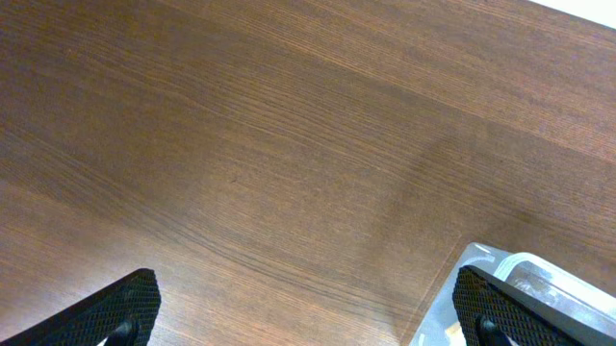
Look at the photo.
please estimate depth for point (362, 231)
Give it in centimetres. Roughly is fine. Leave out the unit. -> 38
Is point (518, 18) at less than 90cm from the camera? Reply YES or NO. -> YES
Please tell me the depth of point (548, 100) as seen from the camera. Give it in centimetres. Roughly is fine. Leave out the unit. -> 37
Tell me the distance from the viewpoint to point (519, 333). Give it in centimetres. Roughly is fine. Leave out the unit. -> 7
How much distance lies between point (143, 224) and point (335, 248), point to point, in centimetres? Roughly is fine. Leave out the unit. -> 24
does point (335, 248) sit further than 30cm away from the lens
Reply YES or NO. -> YES
